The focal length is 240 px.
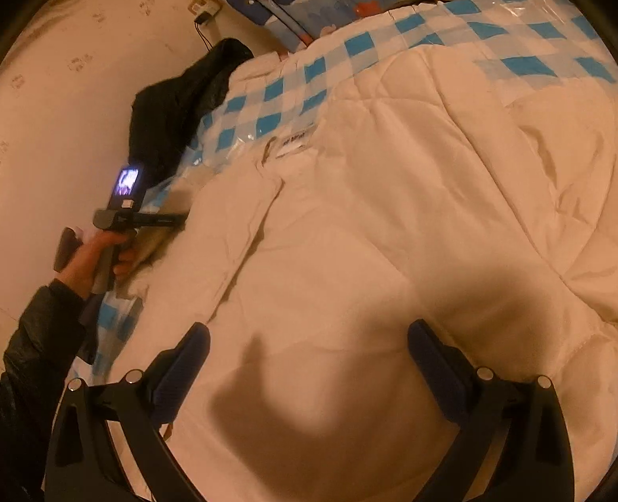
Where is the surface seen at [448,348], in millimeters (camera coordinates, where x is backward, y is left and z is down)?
(-79, -54, 37)

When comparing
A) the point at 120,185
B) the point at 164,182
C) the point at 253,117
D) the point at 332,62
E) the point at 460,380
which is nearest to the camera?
the point at 460,380

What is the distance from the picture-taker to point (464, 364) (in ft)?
0.223

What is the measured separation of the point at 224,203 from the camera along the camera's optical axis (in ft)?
0.929

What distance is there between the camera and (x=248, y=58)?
1.761ft

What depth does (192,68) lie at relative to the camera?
1.771 feet

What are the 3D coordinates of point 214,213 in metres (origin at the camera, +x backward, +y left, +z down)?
(-0.282, 0.115, -0.046)

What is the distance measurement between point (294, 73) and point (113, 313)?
0.592 m

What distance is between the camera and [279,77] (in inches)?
16.54

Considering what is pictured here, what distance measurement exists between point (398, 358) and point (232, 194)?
0.835 feet

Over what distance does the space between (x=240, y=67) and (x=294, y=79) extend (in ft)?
0.871

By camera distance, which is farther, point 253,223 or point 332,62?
point 332,62

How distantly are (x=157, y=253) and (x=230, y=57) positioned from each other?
23.16 inches

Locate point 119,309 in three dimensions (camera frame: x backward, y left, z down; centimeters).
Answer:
(-35.5, 36.2, 10.7)

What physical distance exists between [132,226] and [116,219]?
2.6 centimetres

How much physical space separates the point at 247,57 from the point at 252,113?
1.041 ft

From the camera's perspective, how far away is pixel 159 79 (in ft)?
2.068

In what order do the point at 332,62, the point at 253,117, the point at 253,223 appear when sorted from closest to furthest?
the point at 253,223
the point at 332,62
the point at 253,117

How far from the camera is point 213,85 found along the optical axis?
20.11 inches

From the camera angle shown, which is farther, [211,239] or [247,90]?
[247,90]

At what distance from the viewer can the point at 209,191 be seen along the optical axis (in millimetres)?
329

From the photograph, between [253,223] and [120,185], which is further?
[120,185]

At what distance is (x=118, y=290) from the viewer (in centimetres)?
26.9
